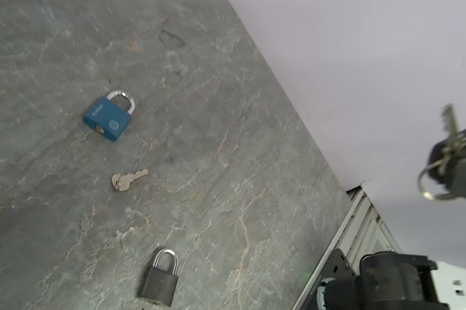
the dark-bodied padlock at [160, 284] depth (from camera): 0.262 m
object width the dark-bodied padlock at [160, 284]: 0.030 m
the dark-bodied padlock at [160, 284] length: 0.054 m
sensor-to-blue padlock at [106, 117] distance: 0.292 m
